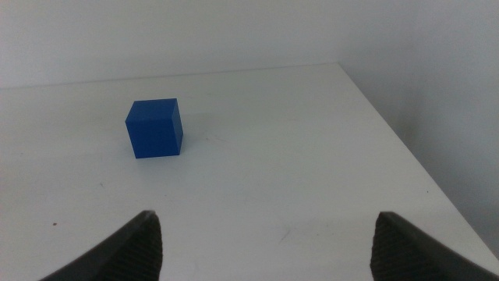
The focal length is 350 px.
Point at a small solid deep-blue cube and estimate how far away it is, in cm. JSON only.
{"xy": [153, 122], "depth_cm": 38.7}
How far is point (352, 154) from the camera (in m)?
0.40
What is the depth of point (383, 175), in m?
0.36
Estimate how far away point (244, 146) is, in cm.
42.5
